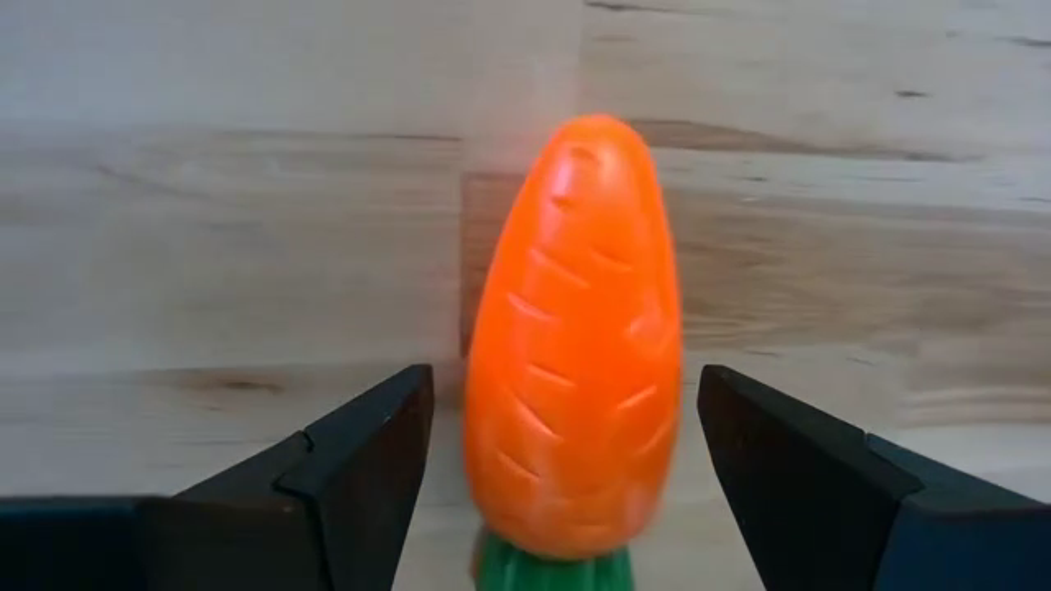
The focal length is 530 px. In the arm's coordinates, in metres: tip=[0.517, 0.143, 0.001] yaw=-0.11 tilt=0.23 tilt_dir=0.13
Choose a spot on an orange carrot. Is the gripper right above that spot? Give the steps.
Orange carrot: pixel (572, 335)
Spot straight below the gripper: (578, 393)
Error right in the picture ~ -0.010 m
Error up in the picture ~ 0.023 m
Picture right, in the arm's axes = (cos(yaw), sin(yaw)) = (cos(-0.11), sin(-0.11)) = (0.994, -0.110)
Picture up, in the arm's axes = (-sin(yaw), cos(yaw)) = (0.110, 0.994)
Move = error right * picture right + error up * picture up = -0.010 * (0.994, -0.110) + 0.023 * (0.110, 0.994) = (-0.007, 0.024) m
Target = tip + move = (0.517, 0.143) + (-0.007, 0.024) = (0.510, 0.167) m
Distance to move = sqrt((-0.007)**2 + 0.024**2) = 0.025 m
Lined up (within 0.02 m)? 0.025 >= 0.02, so no
